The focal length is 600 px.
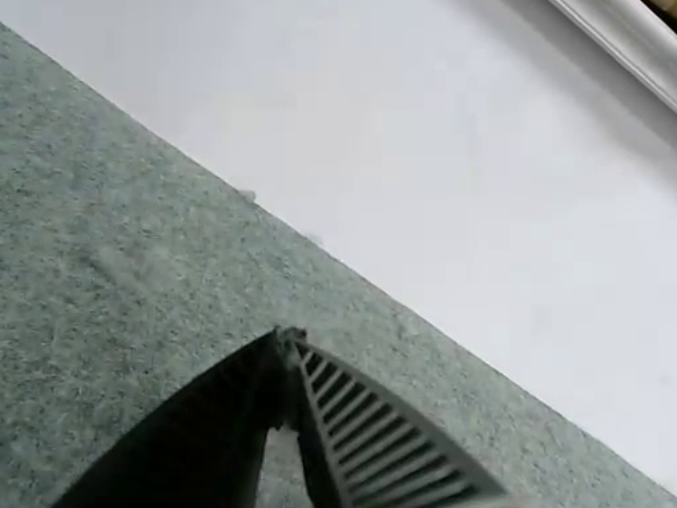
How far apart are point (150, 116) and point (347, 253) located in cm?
18.4

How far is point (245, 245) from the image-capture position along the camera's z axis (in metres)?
0.412

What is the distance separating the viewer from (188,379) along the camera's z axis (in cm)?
28.9

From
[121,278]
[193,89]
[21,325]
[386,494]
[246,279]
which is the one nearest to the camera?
[386,494]

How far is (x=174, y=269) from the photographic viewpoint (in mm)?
345

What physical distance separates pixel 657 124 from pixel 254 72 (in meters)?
0.287

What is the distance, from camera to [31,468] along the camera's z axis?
0.691ft

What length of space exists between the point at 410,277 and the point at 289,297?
0.431 feet

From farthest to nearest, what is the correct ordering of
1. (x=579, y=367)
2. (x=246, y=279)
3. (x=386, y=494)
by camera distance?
1. (x=579, y=367)
2. (x=246, y=279)
3. (x=386, y=494)

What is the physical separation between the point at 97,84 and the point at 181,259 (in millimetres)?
170

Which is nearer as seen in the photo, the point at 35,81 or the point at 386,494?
the point at 386,494

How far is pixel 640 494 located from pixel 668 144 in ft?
0.977

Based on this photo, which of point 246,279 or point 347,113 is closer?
point 246,279

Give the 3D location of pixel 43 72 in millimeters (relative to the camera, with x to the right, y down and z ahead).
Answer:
(-202, -124, 407)

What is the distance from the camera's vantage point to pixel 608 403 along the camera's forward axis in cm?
53.9

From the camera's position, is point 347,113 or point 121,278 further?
point 347,113

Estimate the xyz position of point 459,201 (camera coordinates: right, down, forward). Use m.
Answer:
(0.092, -0.040, 0.462)

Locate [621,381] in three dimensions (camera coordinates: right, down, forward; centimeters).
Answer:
(24.5, 11.0, 52.7)

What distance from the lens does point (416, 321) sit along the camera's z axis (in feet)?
1.626

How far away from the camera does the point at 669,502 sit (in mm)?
551

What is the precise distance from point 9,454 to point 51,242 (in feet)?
0.394

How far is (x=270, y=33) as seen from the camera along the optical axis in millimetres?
417

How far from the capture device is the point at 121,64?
1.407 ft
